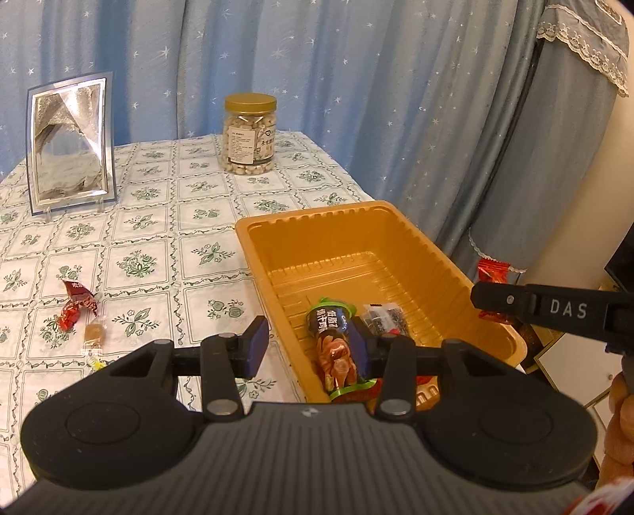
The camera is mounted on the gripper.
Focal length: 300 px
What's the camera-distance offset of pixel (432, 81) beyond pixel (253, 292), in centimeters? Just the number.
53.0
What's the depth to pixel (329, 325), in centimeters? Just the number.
26.6
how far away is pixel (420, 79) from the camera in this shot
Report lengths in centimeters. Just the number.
81.4
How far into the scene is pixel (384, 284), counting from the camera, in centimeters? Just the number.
36.2
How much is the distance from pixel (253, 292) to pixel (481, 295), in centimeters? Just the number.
23.1
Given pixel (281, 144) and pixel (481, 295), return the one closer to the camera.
pixel (481, 295)
